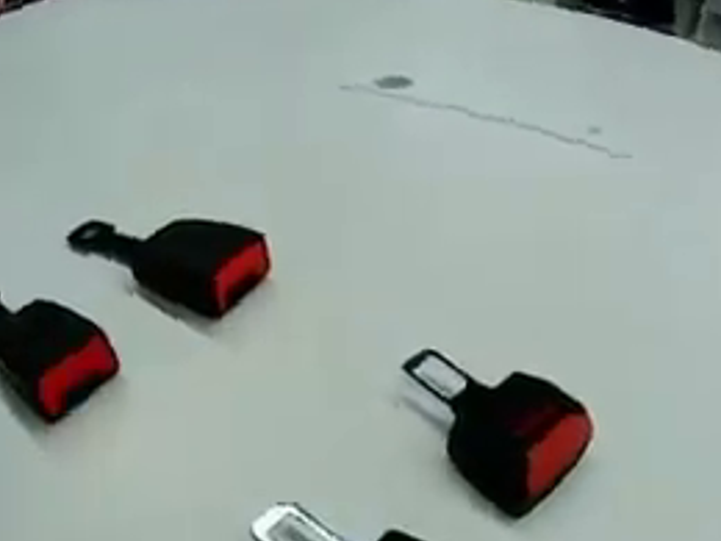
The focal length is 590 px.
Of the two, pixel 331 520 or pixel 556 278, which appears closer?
pixel 331 520

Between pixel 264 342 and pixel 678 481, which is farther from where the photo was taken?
pixel 264 342

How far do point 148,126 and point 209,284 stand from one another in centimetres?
38.7

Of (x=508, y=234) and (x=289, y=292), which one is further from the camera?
(x=508, y=234)

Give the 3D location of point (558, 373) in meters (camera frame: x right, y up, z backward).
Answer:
(0.117, -0.056, -0.327)

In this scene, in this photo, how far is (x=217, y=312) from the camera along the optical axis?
1.154ft

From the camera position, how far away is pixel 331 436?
0.917ft

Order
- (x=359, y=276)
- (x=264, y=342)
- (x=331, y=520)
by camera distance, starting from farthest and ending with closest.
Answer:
(x=359, y=276)
(x=264, y=342)
(x=331, y=520)

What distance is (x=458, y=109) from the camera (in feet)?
2.363

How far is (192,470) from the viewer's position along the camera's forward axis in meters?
0.258

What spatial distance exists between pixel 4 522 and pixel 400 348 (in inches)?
9.29

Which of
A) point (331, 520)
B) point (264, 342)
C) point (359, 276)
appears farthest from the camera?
point (359, 276)

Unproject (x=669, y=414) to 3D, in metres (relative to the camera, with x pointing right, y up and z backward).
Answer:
(0.181, -0.074, -0.299)

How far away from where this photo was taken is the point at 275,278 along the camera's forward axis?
0.400m

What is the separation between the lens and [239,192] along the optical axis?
50.4 cm

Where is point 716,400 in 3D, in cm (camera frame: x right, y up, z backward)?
(22.3, -6.9, -31.0)

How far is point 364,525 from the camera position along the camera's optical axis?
0.235 m

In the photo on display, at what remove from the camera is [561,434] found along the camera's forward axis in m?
0.247

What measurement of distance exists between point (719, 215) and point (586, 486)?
0.447 meters

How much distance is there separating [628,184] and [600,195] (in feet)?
0.217

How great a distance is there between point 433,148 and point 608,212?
194mm

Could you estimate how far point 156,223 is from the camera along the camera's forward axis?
461 millimetres

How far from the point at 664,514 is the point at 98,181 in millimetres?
536
